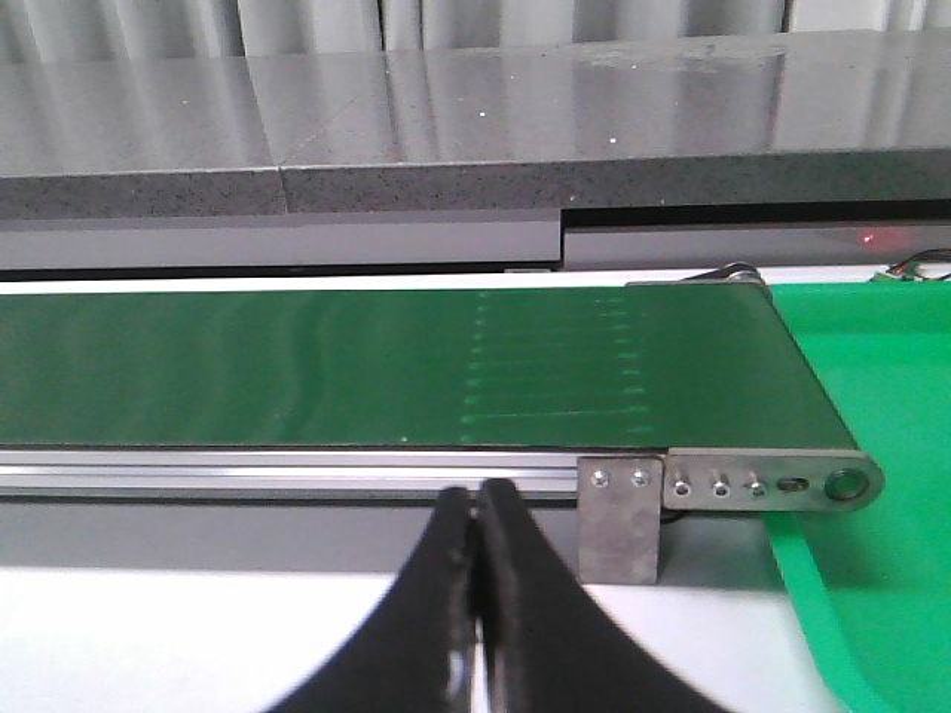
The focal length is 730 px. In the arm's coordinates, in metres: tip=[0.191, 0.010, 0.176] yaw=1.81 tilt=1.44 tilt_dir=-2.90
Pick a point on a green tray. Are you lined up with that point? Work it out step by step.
Green tray: at (867, 572)
Spot straight below the gripper: below the picture
Error right in the picture: about 0.158 m
Error up in the picture: about 0.145 m
Picture right, in the arm's axes = (cos(yaw), sin(yaw)) = (cos(1.81), sin(1.81)) = (-0.237, 0.972)
Picture up, in the arm's axes = (-sin(yaw), cos(yaw)) = (-0.972, -0.237)
Move = error right * picture right + error up * picture up = 0.158 * (-0.237, 0.972) + 0.145 * (-0.972, -0.237) = (-0.178, 0.119) m
Goal = tip + move = (0.191, 0.010) + (-0.178, 0.119) = (0.013, 0.129) m
Length of the move = sqrt((-0.178)^2 + 0.119^2) = 0.214 m
Lined up (within 0.02 m)? 0.214 >= 0.02, so no
